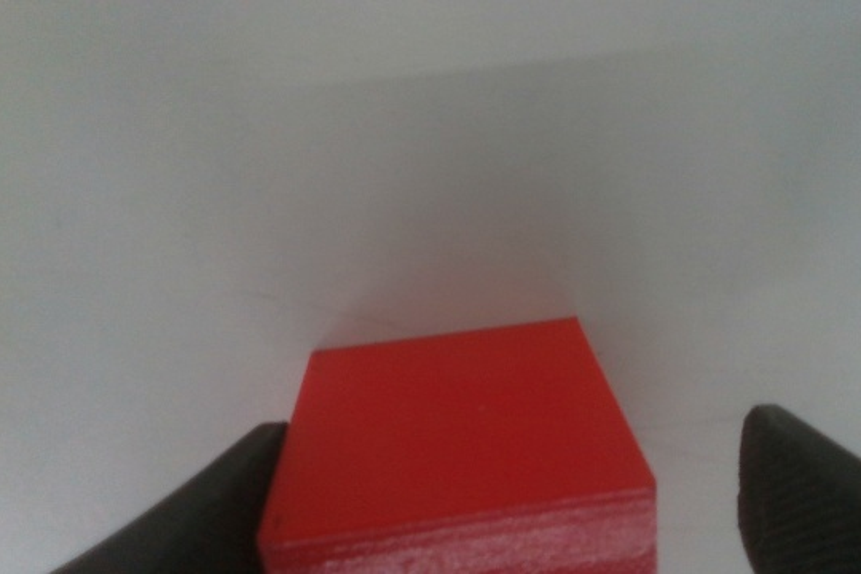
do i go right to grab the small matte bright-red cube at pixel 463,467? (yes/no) no
